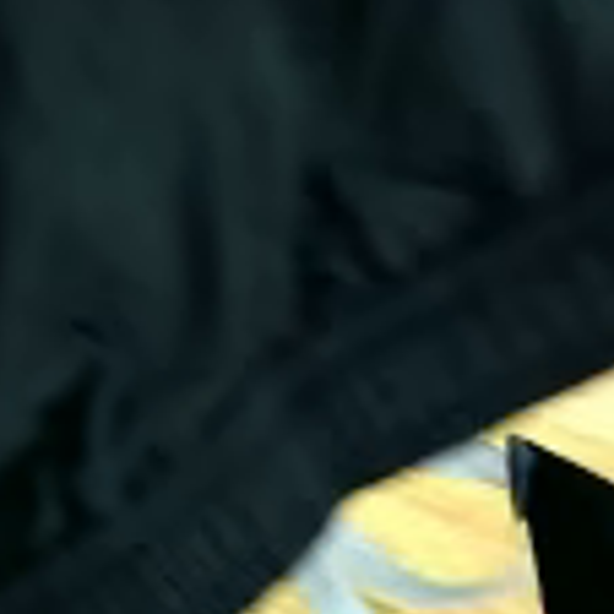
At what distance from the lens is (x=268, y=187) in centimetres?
30.2

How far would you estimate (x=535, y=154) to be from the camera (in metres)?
0.310

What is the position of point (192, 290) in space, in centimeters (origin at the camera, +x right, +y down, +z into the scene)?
(-2.6, -0.4, 29.8)

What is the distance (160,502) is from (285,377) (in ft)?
0.132

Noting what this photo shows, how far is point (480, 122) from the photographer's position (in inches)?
12.14

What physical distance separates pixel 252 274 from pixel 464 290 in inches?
1.95

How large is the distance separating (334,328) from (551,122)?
0.070m

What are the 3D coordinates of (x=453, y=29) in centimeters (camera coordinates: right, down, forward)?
(3.4, -6.5, 30.7)

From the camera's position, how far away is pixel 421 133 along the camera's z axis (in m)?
0.307

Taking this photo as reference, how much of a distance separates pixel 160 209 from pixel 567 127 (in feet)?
0.319

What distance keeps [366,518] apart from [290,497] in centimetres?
2.1

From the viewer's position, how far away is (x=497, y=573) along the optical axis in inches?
12.26

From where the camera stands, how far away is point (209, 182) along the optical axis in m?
0.300

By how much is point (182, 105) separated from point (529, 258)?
0.088 metres

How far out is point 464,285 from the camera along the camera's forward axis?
307 millimetres

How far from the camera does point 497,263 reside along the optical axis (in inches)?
12.14

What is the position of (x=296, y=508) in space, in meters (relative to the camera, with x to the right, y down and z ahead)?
(-0.003, 0.046, 0.300)

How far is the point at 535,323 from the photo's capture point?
30.8 cm
